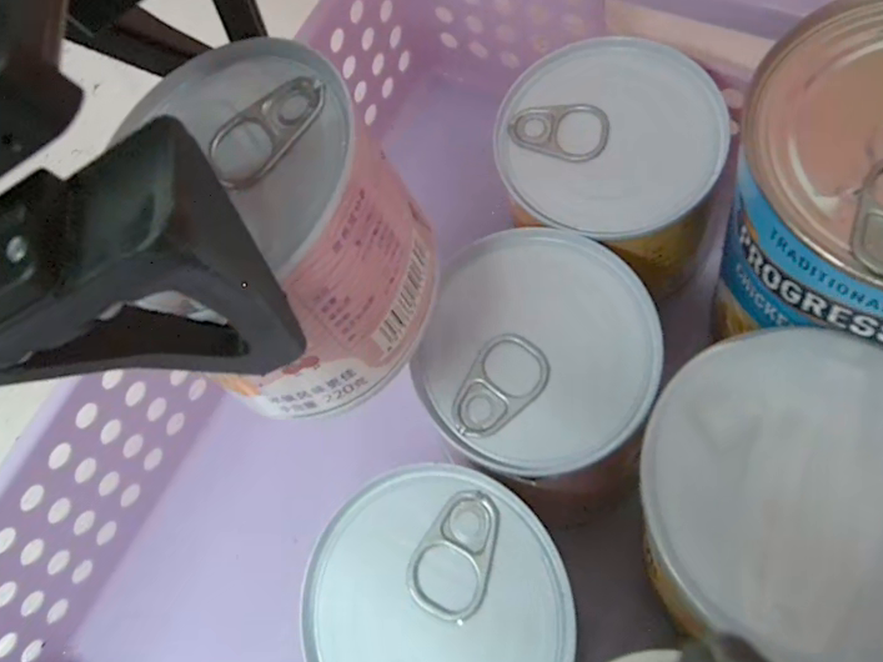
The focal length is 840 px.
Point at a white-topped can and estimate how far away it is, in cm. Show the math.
Position in the image: (540, 347)
Edges: (506, 484), (572, 234)
Apparent span = sqrt((572 - 506)**2 + (484 - 234)**2) = 259 px
True span ~ 7.8 cm
Distance = focal length * true span / apparent span = 840 * 7.8 / 259 = 25.3 cm
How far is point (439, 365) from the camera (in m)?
0.27
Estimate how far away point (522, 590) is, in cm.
22.9
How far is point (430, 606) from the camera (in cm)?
23.3
